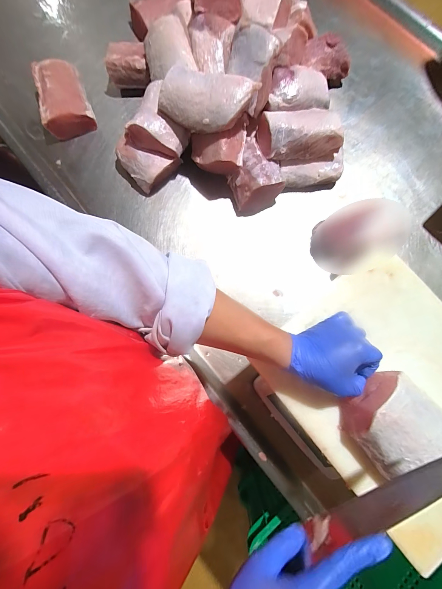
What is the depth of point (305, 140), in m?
0.588
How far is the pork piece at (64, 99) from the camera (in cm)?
69.5
